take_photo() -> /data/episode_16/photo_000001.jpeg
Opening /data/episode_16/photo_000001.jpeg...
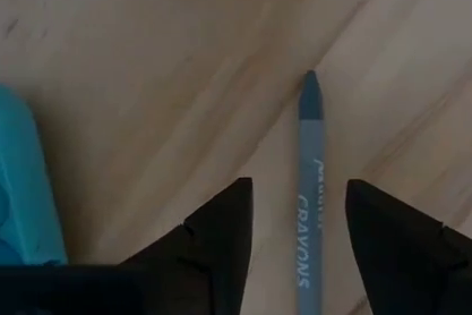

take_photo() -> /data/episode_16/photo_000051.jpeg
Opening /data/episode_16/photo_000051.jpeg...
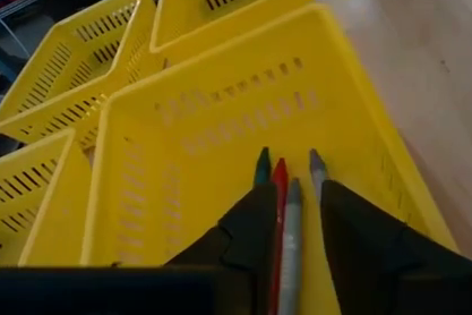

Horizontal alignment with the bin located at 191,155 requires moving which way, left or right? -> Looks like left.
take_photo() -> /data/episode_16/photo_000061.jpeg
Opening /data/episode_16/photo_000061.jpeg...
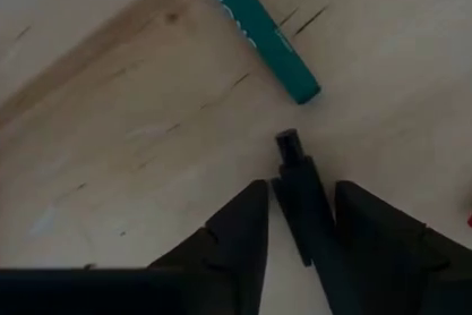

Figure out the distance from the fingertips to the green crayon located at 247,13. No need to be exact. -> Around 6 centimeters to the green crayon located at 247,13.
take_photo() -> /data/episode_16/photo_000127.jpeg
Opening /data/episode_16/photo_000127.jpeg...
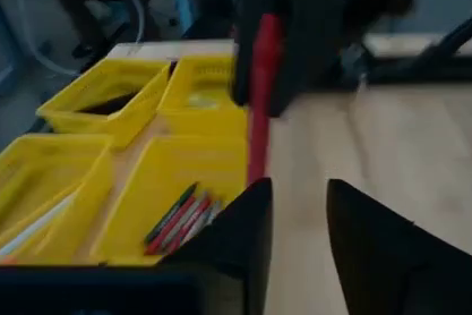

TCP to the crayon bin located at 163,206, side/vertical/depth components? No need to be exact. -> 13 centimeters left, 15 centimeters down and 24 centimeters forward.
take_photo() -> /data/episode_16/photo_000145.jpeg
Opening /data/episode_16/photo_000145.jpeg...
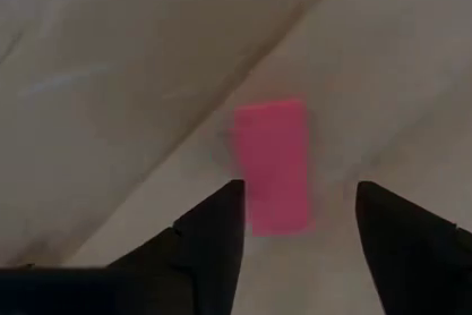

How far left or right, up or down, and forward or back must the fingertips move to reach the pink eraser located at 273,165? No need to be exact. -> To get to the pink eraser located at 273,165: 1 centimeter left, 1 centimeter up and 1 centimeter forward.
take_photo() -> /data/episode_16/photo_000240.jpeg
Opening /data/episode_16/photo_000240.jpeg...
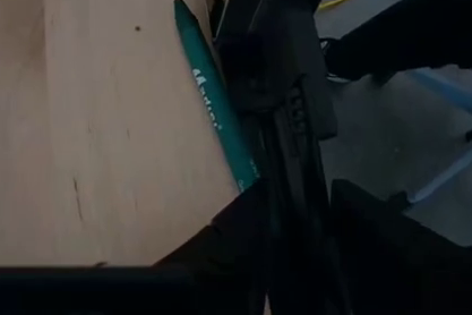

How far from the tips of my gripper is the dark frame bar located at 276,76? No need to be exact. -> Around 4 centimeters, I'd say.
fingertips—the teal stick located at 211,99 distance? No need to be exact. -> 5 centimeters.
